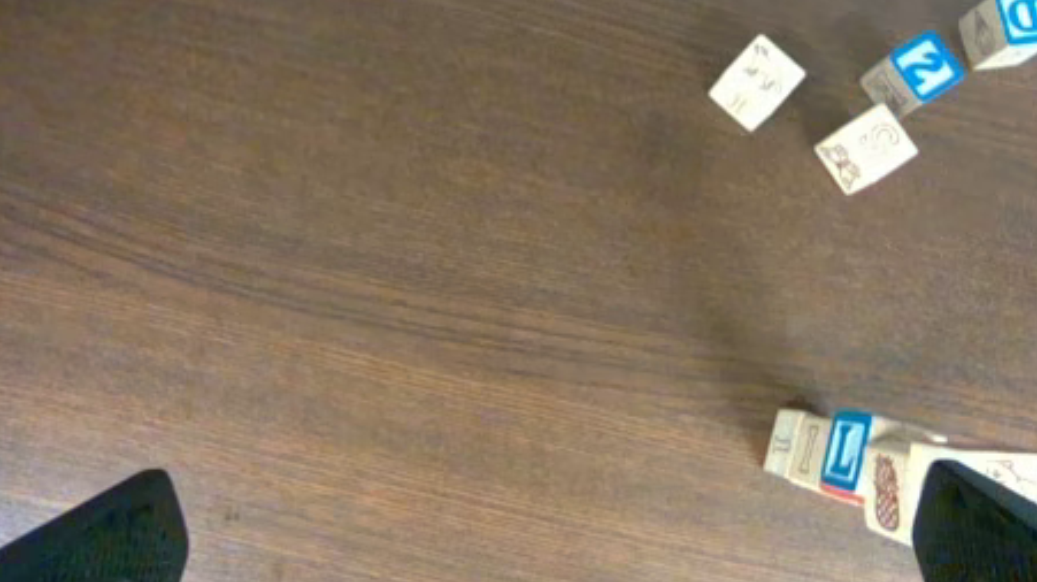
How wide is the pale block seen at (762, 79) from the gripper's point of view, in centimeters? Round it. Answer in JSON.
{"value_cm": 4}
